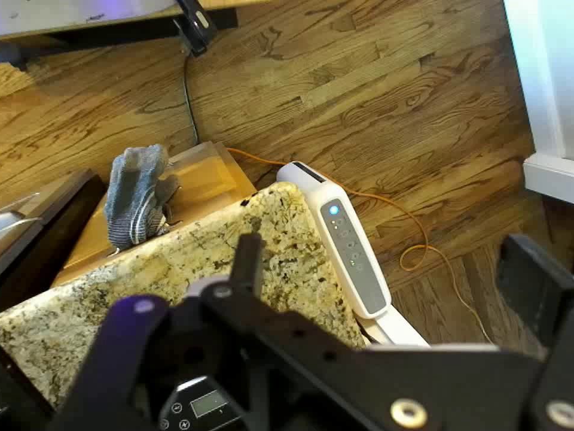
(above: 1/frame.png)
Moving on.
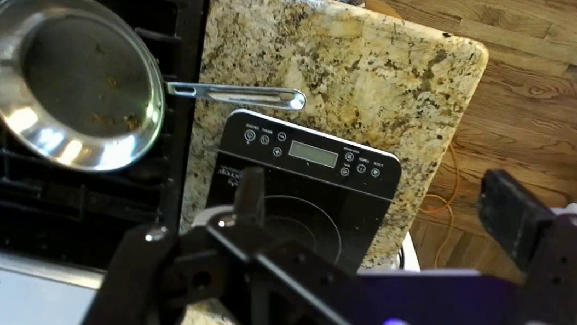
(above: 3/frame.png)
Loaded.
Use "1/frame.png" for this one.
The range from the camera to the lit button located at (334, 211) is one hundred fourteen centimetres.
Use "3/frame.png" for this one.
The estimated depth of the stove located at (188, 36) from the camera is sixty centimetres.
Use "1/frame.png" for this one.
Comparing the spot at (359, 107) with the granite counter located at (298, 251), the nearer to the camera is the granite counter located at (298, 251).
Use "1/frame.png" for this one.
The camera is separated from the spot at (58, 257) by eighty-seven centimetres.
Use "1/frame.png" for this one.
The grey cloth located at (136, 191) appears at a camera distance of seventy-five centimetres.
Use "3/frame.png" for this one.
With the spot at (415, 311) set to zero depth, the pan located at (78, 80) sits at fifty-four centimetres.
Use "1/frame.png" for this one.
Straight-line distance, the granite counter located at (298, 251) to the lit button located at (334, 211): fifty-three centimetres.
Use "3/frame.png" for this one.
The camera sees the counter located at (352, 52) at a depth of sixty centimetres.
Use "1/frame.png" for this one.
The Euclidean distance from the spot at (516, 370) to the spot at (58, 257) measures ninety-three centimetres.
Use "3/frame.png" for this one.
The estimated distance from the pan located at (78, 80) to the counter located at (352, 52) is forty-two centimetres.
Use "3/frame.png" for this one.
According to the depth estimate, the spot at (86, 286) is sixty-seven centimetres from the camera.
